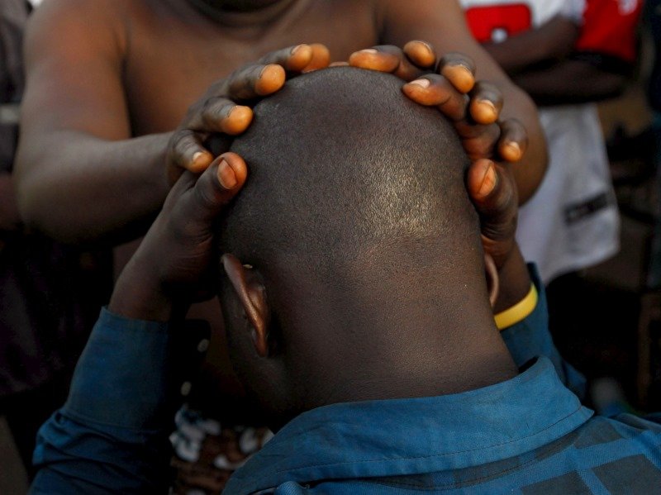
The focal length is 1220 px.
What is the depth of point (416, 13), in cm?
89.9
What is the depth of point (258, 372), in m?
0.69
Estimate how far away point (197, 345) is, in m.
0.79
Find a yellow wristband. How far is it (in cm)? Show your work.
Pixel: (517, 310)
Edges: (497, 326), (536, 294)
Span in the image = sqrt((536 - 497)^2 + (326 - 294)^2) = 50 px
True span ≈ 3.3 cm
Depth = focal length * true span / span in the image = 1220 * 3.3 / 50 = 80.5 cm
